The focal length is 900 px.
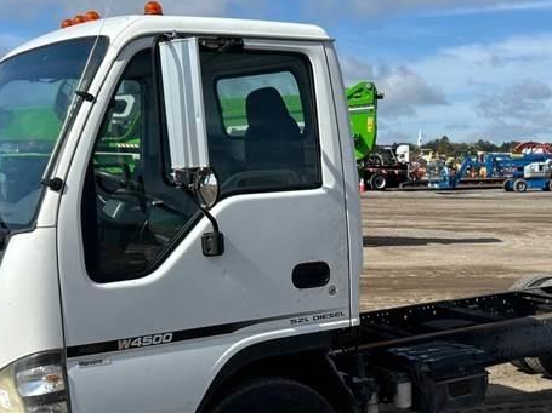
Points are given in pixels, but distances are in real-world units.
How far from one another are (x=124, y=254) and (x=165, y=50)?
0.89 meters

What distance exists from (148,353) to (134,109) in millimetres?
1054

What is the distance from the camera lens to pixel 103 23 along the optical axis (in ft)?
13.9

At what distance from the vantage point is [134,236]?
3.97 meters

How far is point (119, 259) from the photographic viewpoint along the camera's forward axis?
3.93m

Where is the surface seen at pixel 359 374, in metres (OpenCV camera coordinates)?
(0.46, 0.93, 4.86)

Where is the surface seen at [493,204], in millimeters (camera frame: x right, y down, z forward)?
(8034, -122, 32682)

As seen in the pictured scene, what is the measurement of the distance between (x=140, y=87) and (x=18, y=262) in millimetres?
911

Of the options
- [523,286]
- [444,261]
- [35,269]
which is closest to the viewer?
[35,269]

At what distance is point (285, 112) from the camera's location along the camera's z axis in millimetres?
4390

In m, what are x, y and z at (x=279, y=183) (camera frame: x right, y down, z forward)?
(0.02, -0.11, 4.29)

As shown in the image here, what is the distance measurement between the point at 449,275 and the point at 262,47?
33.0ft

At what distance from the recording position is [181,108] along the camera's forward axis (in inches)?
157

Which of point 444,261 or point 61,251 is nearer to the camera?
point 61,251

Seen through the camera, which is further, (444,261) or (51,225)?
(444,261)

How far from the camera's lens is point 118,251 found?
393 cm

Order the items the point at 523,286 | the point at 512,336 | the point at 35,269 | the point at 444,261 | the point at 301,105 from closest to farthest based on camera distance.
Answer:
the point at 35,269 → the point at 301,105 → the point at 512,336 → the point at 523,286 → the point at 444,261

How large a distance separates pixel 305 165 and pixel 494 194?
1477 inches

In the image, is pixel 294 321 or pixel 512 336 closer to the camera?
pixel 294 321

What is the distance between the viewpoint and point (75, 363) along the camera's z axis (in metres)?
3.81

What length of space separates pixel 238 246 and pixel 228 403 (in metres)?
0.73

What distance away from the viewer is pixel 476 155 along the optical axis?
154 ft

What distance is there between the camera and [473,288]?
40.7 ft
